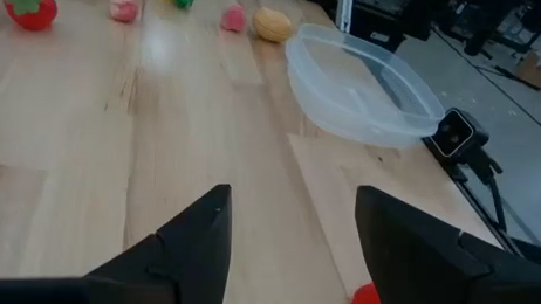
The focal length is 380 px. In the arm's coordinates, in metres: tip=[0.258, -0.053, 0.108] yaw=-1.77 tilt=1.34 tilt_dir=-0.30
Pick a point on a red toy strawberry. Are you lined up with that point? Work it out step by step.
Red toy strawberry: at (29, 2)
Going straight down, the gripper lands: below the image
Gap right in the image ≈ -0.187 m
Gap up in the image ≈ 0.243 m
Image right, in the arm's axes = (cos(yaw), sin(yaw)) = (cos(-1.77), sin(-1.77)) = (-0.198, -0.980)
Image up, in the arm's axes = (-sin(yaw), cos(yaw)) = (0.980, -0.198)
Move = gap right × image right + gap up × image up = -0.187 × (-0.198, -0.980) + 0.243 × (0.980, -0.198) = (0.275, 0.135) m
Goal = tip + move = (0.258, -0.053) + (0.275, 0.135) = (0.533, 0.082) m
Distance to move = √(0.275² + 0.135²) = 0.306 m
Lined up (within 0.02 m)? 0.306 ≥ 0.02, so no
